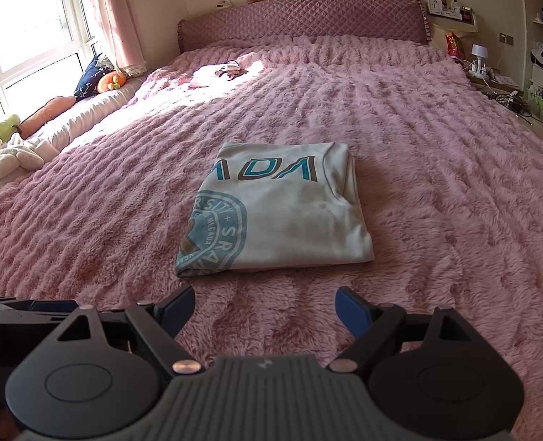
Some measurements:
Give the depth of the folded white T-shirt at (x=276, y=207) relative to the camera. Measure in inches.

15.0 in from the camera.

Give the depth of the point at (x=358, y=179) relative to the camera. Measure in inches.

18.0 in from the camera.

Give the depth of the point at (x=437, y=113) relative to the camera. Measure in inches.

26.0 in from the camera.

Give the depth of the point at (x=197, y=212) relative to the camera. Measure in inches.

16.4 in from the camera.

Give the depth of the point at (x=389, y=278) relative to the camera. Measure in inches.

11.9 in from the camera.

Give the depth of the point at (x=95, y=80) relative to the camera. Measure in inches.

50.1 in from the camera.

